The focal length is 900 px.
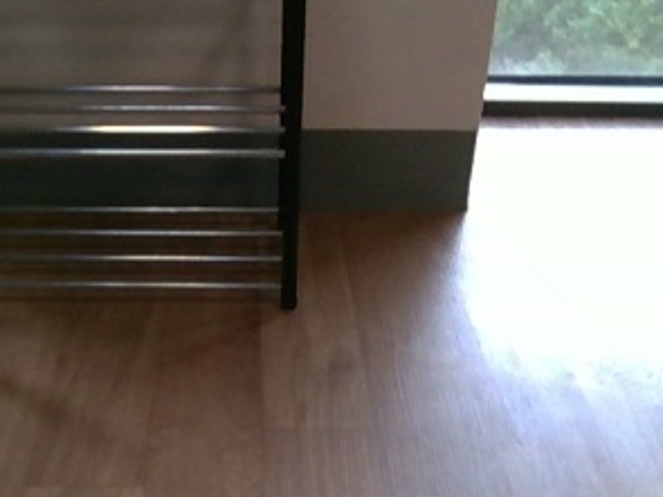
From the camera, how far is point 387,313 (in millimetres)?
1067

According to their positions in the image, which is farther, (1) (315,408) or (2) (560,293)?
(2) (560,293)

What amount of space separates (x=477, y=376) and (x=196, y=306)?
33.3 centimetres

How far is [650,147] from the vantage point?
4.850ft

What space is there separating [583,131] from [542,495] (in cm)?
84.2

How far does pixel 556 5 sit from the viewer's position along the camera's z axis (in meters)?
1.44

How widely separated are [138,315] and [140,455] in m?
0.24

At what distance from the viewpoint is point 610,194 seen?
1341mm

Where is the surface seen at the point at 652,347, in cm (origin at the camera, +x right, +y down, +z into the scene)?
(35.7, 11.2, 103.4)

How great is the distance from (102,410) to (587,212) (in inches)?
29.43

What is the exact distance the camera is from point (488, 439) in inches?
34.76

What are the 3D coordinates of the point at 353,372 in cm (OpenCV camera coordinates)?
(2.3, 13.3, 96.4)

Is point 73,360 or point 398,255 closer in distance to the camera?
point 73,360

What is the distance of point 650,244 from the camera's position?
1231 millimetres

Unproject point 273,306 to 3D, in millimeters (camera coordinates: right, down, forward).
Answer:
(-71, 70, 1065)

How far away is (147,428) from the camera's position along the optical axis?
2.839ft

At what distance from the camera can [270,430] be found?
876 mm

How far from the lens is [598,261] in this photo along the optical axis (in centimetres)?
118.7

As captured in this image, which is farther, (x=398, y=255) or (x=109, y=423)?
(x=398, y=255)

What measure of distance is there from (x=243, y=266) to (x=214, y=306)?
9.2cm

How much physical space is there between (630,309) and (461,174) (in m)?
0.28
